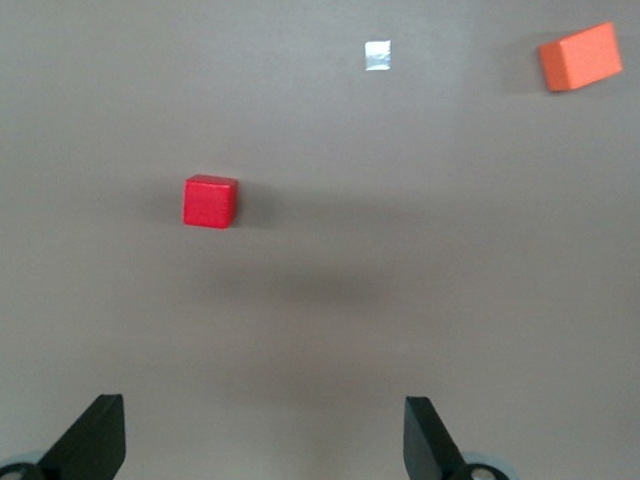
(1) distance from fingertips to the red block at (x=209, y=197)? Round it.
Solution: 36 cm
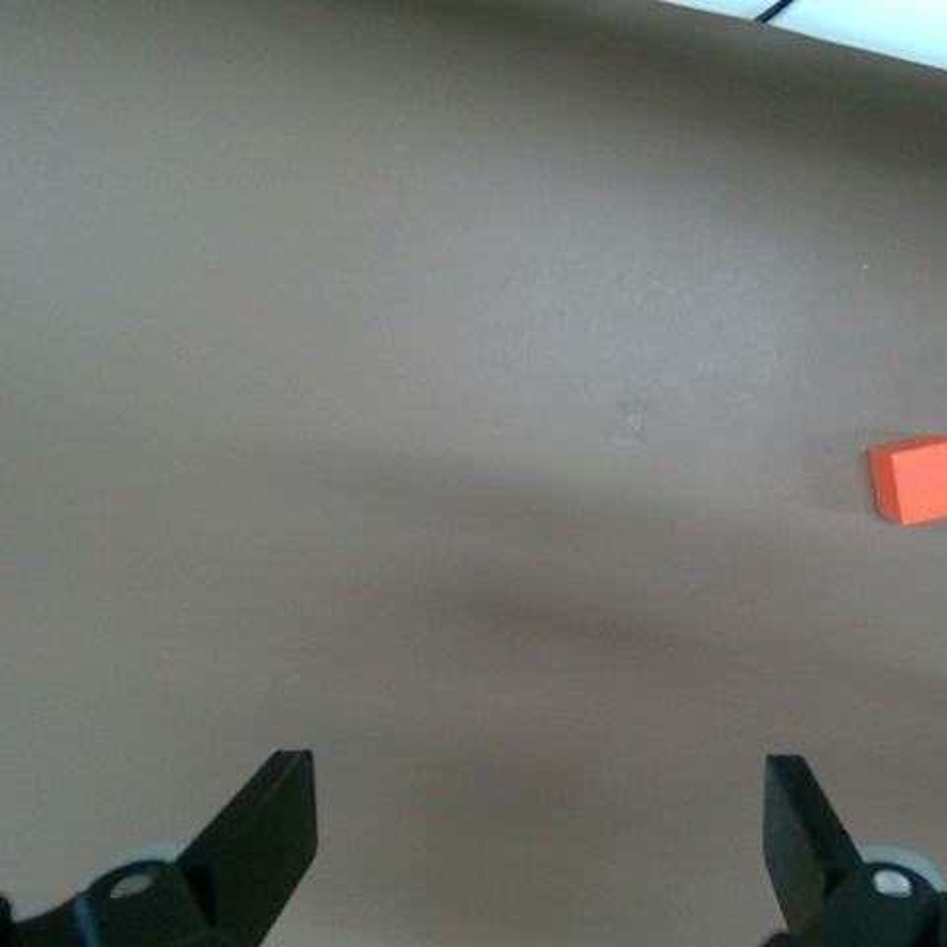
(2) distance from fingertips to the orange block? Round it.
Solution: 40 cm
